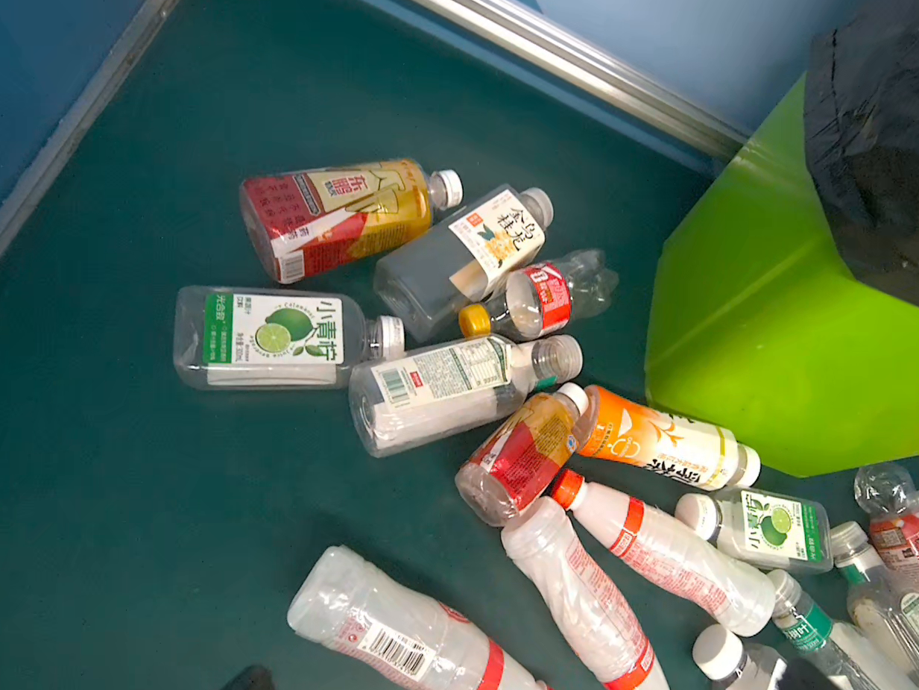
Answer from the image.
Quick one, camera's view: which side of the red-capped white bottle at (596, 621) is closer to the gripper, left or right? left
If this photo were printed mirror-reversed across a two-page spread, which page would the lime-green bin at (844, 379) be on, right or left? left
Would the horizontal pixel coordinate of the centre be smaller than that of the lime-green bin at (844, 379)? yes
